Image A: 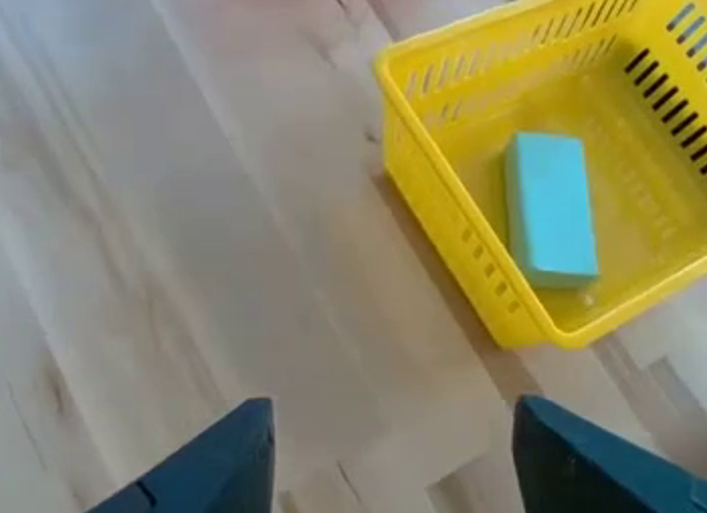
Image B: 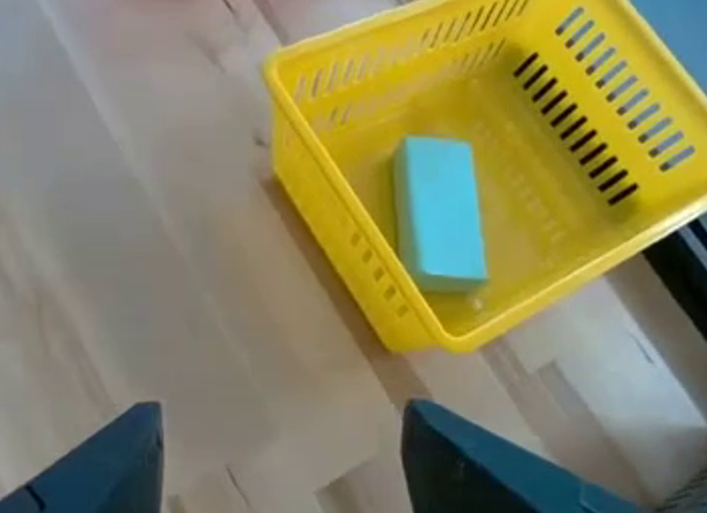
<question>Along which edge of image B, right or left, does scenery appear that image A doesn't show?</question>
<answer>right</answer>
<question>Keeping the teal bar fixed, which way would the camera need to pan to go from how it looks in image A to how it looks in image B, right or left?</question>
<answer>right</answer>
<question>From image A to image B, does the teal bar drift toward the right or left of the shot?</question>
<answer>left</answer>
